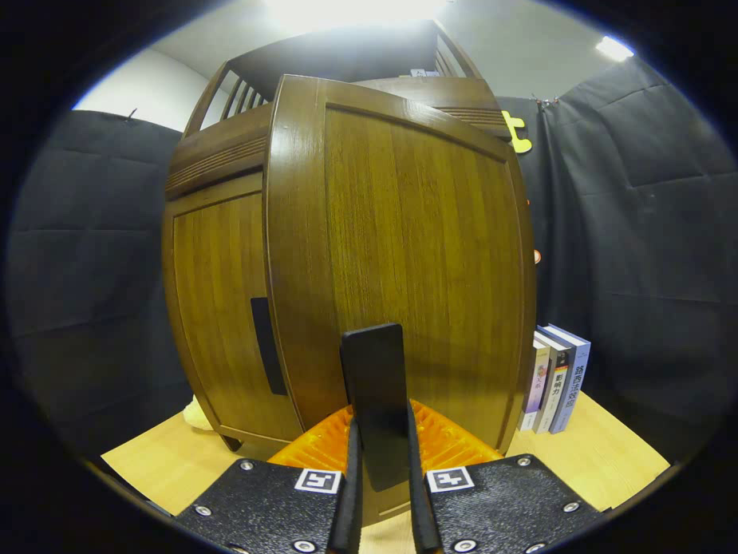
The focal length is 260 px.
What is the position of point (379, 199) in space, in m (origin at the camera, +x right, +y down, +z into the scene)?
(0.006, -0.052, 0.146)

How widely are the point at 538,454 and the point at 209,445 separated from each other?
2.277ft

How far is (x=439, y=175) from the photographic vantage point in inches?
6.39

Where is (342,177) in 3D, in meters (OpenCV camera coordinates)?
(-0.016, -0.065, 0.137)

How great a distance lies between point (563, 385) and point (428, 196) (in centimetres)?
46.7

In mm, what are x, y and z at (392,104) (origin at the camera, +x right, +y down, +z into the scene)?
(14, -142, 145)

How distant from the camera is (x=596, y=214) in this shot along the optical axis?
1.833 ft

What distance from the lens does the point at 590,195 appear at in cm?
57.2

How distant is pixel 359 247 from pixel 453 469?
128mm

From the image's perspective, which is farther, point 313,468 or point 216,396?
point 216,396

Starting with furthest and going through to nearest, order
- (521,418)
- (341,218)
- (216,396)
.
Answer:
(521,418)
(216,396)
(341,218)

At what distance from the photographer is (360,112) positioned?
137mm

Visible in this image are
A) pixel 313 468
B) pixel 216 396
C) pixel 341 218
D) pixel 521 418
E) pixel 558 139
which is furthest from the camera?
pixel 558 139

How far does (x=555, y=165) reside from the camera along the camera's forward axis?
2.437 ft

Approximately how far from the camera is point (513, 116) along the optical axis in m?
0.790

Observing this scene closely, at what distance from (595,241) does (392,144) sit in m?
0.823

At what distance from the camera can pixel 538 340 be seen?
16.28 inches

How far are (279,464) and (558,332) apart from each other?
0.548 meters

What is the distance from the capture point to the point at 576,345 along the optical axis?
31.9 cm

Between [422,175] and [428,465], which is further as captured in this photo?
[422,175]

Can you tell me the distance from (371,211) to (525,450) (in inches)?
22.02

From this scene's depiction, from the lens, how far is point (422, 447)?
0.083 metres

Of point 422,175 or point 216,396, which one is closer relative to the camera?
point 422,175
